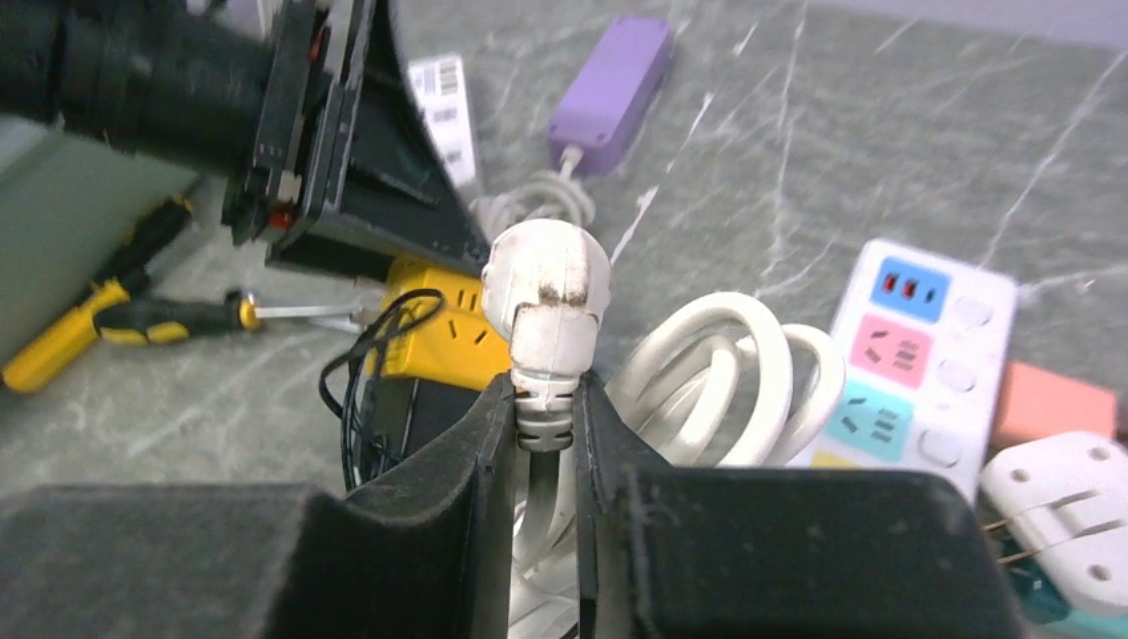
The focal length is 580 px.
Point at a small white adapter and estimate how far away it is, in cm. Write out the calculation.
Location: (1055, 479)
Edges: (1054, 435), (1054, 585)
Size in the image = 585 - 435 = 150 px
Actual size ≈ 6.2 cm
Distance from the camera = focal length · actual size / size in the image = 580 · 6.2 / 150 = 24.0 cm
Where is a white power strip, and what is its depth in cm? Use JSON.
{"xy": [926, 312], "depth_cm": 29.8}
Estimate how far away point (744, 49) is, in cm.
49.0
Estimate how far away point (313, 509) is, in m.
0.036
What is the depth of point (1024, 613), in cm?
23.6
